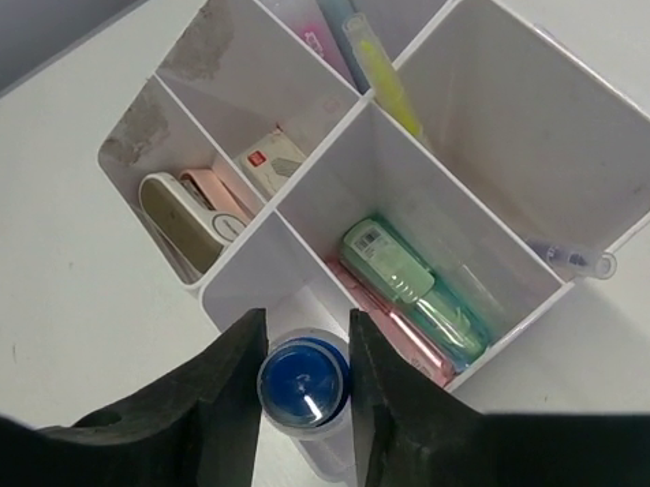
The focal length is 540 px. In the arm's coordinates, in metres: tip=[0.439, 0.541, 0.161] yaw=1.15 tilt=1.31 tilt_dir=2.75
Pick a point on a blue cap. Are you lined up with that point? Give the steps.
Blue cap: at (305, 374)
Spot straight below the gripper: (348, 404)
Offset right in the image ≈ 0.003 m
Offset up in the image ≈ -0.018 m, ignoring height (the point only appears above the landing spot because of the viewpoint)
Image right, in the arm's axes = (cos(yaw), sin(yaw)) = (cos(1.15), sin(1.15)) = (0.408, 0.913)
Image up, in the arm's axes = (-sin(yaw), cos(yaw)) = (-0.913, 0.408)
Move = offset right × image right + offset up × image up = 0.003 × (0.408, 0.913) + (-0.018) × (-0.913, 0.408) = (0.018, -0.005) m
New position = tip + move = (0.439, 0.541) + (0.018, -0.005) = (0.457, 0.536) m
Distance to move = √(0.018² + (-0.005)²) = 0.019 m
Lined up (within 0.02 m)? 0.019 < 0.02, so yes
